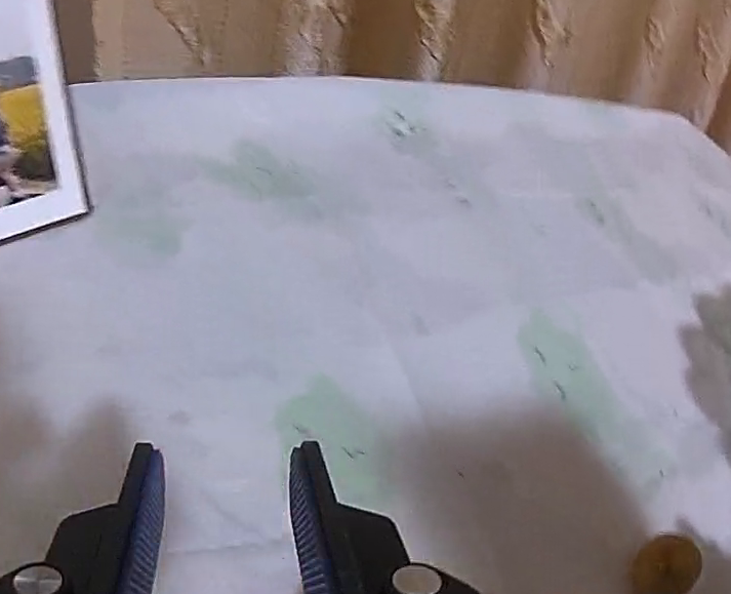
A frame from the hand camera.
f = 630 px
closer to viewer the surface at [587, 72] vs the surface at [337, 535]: The surface at [337, 535]
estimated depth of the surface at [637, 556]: 21.2 centimetres
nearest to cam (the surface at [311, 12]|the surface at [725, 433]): The surface at [725, 433]
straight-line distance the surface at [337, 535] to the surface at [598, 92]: 89.2 centimetres
